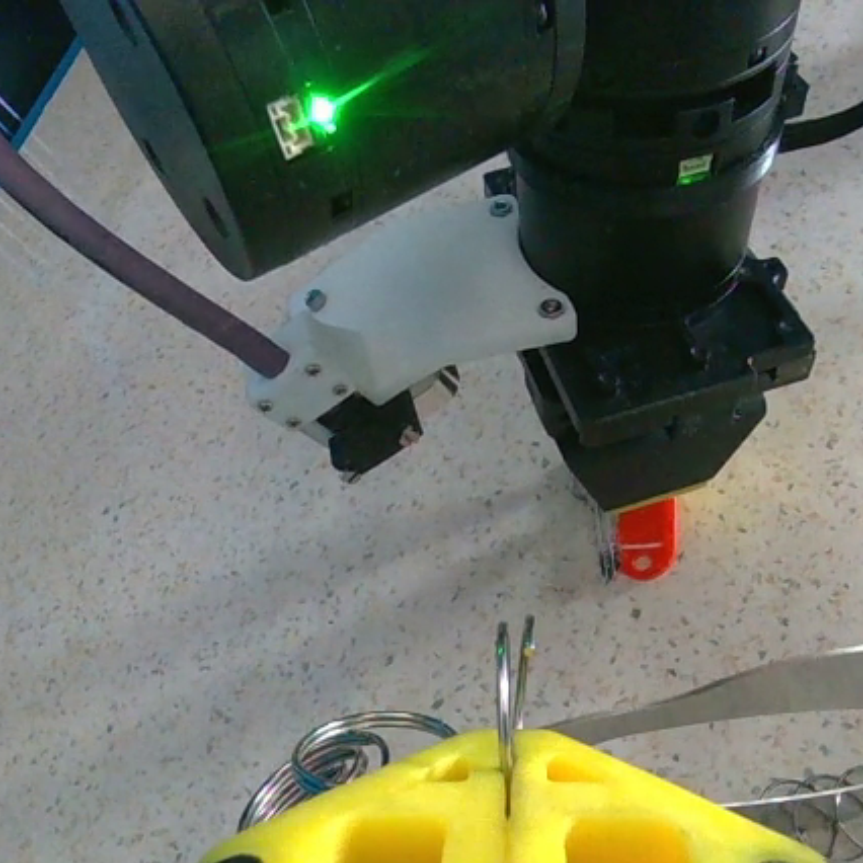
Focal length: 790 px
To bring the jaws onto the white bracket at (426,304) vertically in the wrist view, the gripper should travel 1.1 inches up.
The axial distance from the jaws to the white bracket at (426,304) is 4.4 inches.
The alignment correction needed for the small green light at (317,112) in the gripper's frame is 1.0 inches to the left and 2.7 inches up.
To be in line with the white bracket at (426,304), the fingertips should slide 0.8 inches to the left.
